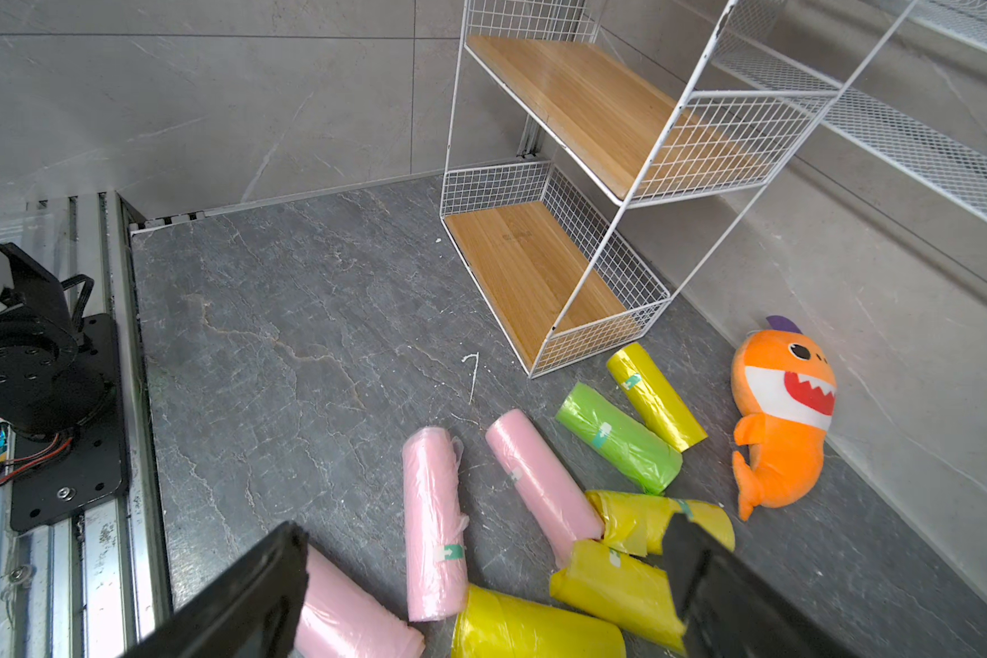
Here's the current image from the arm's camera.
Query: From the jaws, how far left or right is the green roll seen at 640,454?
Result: 5.9 inches to the right
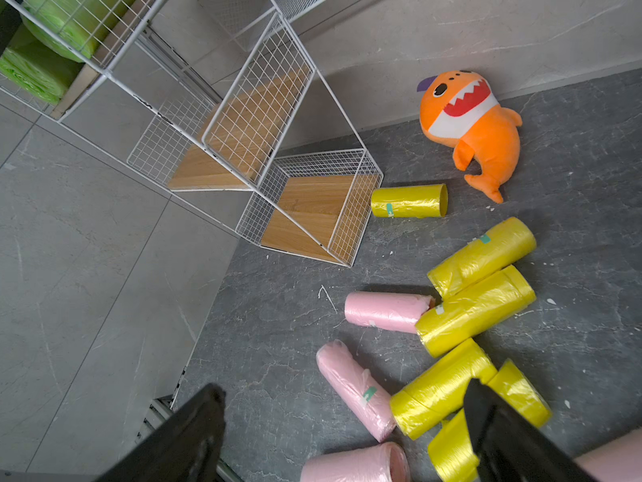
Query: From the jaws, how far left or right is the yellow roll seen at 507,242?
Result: 7.9 inches to the right
